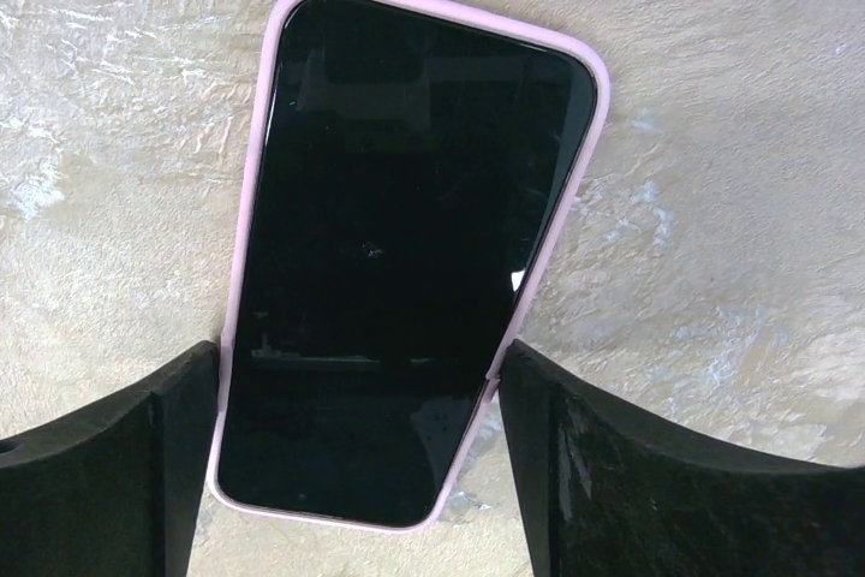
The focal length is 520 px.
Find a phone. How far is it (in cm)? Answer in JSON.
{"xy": [431, 108], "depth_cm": 11.8}
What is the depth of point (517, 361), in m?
0.130
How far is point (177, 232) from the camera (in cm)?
13.5
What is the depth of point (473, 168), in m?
0.124
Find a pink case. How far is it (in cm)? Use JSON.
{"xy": [559, 45], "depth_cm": 11.4}
